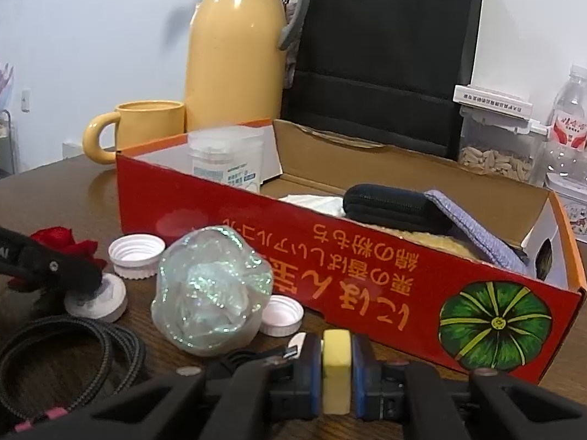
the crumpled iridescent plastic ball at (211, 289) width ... 55 millimeters
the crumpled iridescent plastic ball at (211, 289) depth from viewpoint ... 178 millimeters
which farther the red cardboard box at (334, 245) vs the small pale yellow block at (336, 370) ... the red cardboard box
